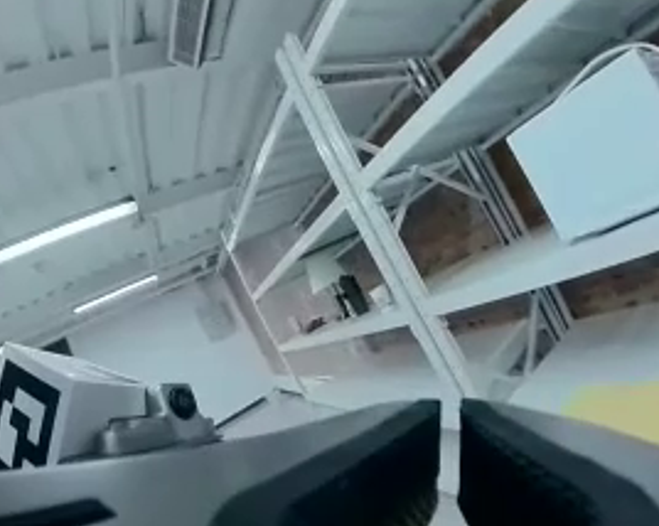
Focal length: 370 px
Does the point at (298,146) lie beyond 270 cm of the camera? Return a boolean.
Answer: false
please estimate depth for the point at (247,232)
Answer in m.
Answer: Approximately 2.913 m.
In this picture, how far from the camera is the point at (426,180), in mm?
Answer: About 1680 mm from the camera.
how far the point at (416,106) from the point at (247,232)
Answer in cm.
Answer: Straight line: 171.9 cm.
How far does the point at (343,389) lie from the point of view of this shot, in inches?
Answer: 97.8 in from the camera.
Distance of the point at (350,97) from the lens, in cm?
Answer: Maybe 150.4 cm.
